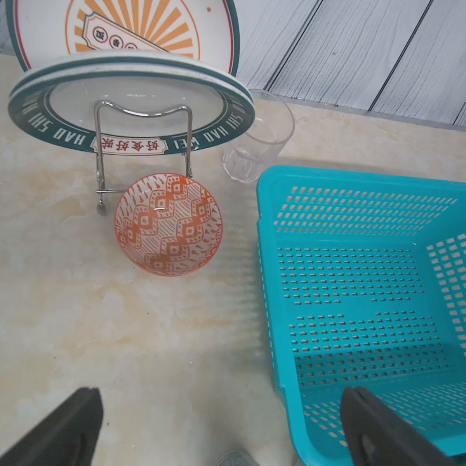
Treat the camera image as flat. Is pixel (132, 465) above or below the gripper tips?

below

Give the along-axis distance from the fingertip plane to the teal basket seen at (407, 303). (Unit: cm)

approx. 24.1 centimeters

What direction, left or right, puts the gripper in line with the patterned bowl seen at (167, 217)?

left

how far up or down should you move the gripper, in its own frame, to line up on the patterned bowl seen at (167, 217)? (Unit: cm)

3.1 centimeters down

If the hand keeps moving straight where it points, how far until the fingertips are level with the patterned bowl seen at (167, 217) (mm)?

approx. 247 millimeters

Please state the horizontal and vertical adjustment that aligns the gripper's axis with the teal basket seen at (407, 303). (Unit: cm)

28.2 centimeters right / 15.2 centimeters down

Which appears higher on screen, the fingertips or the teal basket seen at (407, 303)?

the teal basket seen at (407, 303)

